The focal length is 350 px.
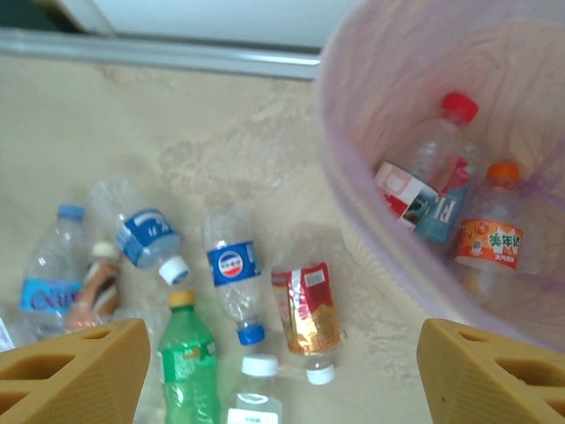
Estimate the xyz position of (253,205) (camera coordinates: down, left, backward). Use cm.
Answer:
(-0.6, 3.5, -46.1)

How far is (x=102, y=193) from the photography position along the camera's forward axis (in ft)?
1.43

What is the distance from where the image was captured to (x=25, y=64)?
577 mm

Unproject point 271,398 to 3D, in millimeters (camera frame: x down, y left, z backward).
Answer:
(200, 10, -366)

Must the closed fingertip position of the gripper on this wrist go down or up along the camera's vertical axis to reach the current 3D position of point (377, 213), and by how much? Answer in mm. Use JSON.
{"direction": "up", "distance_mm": 33}

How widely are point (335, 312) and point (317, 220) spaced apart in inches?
4.51

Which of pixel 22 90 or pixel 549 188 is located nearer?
pixel 549 188

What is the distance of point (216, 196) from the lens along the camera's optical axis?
1.543ft

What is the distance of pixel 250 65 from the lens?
0.53m

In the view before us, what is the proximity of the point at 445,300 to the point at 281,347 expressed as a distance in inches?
12.63

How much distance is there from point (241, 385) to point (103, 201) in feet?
0.90

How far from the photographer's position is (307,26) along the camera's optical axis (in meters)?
0.53

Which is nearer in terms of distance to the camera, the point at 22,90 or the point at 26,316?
the point at 26,316

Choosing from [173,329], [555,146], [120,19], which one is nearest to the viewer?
[555,146]

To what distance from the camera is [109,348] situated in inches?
2.98

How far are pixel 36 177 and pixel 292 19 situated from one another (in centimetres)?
45.3

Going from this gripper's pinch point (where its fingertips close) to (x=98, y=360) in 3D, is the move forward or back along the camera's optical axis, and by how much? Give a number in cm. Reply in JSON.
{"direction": "back", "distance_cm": 2.3}

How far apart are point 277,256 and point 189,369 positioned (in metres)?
0.16

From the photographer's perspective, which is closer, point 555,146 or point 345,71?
point 345,71

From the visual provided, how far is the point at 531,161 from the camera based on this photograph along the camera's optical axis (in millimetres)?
359

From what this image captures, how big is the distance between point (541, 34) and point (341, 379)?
0.37 metres

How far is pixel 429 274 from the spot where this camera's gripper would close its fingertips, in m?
0.07

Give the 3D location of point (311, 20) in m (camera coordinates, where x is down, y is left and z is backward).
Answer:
(-0.283, -0.046, -0.518)

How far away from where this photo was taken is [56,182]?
1.673ft

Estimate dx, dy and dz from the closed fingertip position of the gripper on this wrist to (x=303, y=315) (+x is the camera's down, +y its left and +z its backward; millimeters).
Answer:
(76, -23, -266)

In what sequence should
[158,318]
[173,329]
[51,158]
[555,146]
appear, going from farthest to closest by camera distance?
1. [51,158]
2. [158,318]
3. [173,329]
4. [555,146]

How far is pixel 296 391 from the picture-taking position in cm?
39.7
